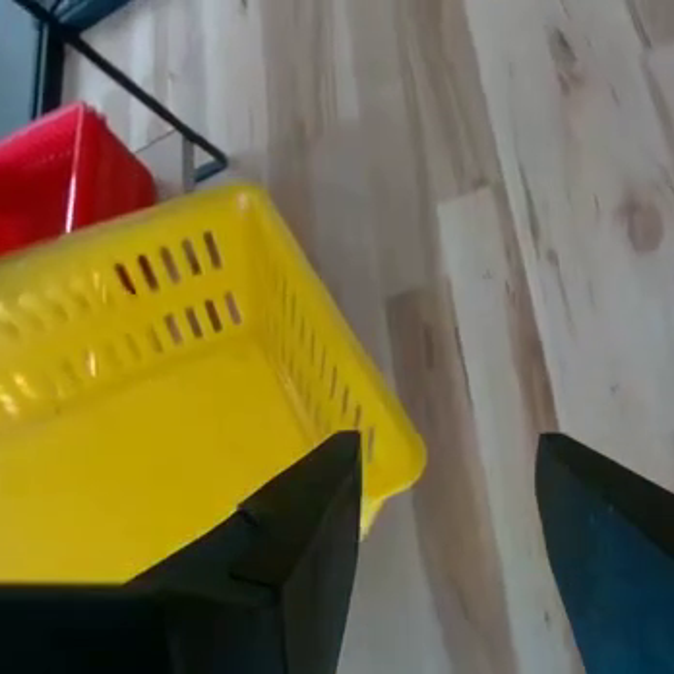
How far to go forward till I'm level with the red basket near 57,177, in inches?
13.8 inches

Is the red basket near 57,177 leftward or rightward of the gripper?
Left

